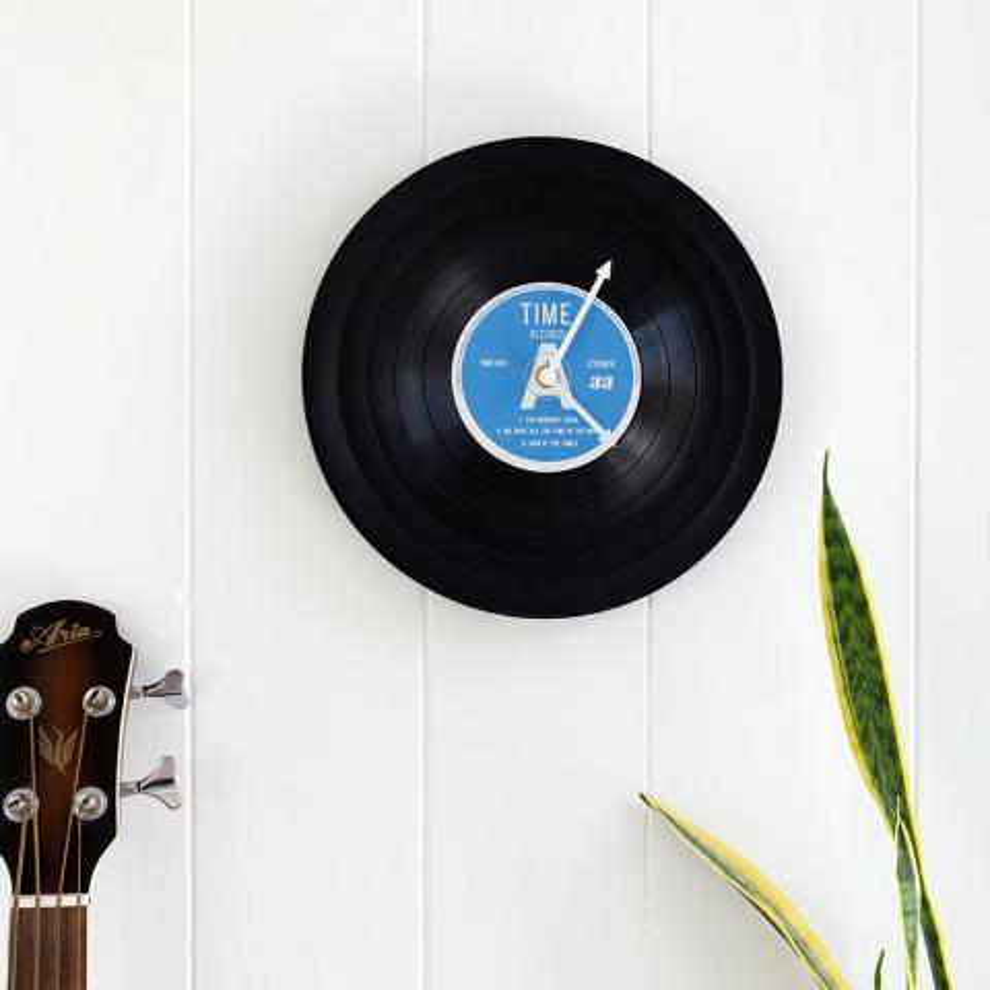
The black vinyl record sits 34.8 inches from the camera.
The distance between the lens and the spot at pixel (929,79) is 36.7 inches.
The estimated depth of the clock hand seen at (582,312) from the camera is 34.9 inches.
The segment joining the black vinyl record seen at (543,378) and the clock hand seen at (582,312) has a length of 1.6 inches.
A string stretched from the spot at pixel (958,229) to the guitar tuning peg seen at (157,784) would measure 21.2 inches.
